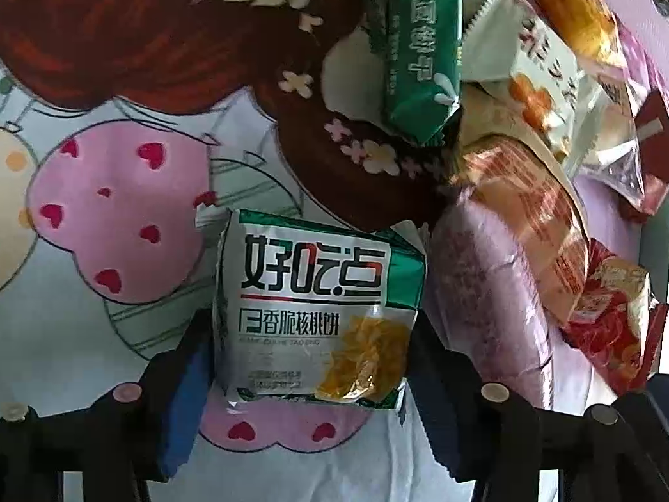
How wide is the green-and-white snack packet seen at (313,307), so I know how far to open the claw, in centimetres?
about 5.6 centimetres

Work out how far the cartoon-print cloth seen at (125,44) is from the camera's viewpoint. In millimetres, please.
about 124 millimetres

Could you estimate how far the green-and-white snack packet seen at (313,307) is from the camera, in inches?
about 4.1 inches

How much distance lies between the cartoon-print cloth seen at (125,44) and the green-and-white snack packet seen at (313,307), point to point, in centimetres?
about 11.3 centimetres

